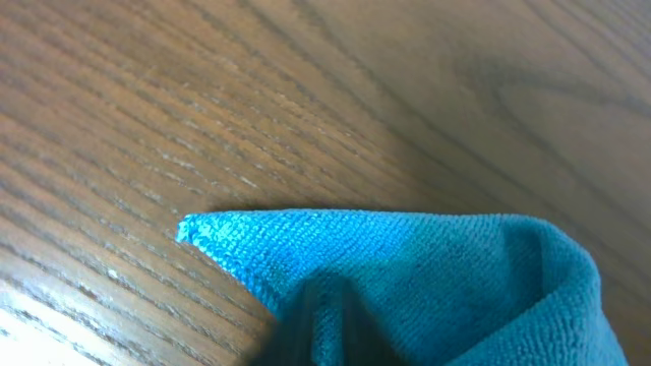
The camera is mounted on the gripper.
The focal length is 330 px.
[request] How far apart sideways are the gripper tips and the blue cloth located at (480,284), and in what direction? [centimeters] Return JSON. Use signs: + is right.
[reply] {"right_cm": 5.3}
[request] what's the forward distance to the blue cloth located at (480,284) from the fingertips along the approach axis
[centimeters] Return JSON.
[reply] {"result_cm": 1.4}
